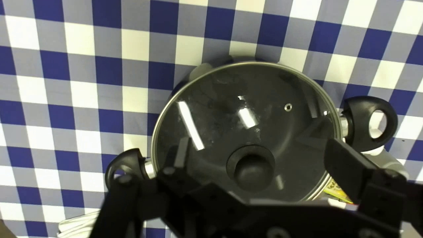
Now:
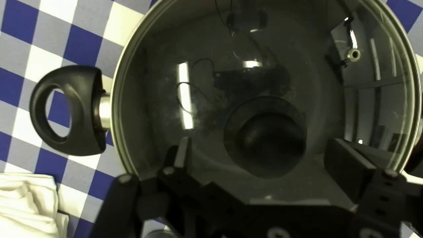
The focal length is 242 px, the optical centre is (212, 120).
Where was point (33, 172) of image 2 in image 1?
hidden
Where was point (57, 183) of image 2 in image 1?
hidden
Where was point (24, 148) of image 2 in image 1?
[92, 194]
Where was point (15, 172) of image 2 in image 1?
[92, 211]
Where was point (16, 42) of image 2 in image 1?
[63, 129]
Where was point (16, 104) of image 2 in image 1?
[77, 169]
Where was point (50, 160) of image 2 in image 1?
hidden
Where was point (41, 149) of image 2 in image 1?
[104, 192]
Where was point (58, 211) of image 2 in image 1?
hidden
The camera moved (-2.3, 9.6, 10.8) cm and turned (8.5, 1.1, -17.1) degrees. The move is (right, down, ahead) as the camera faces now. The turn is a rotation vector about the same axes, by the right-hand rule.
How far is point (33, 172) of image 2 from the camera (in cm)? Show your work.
Same point in image 1: hidden, so can't triangulate
Depth by eye ≈ 34.4 cm
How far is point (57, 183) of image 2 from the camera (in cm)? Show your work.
Same point in image 1: hidden, so can't triangulate
Depth by eye ≈ 34.7 cm
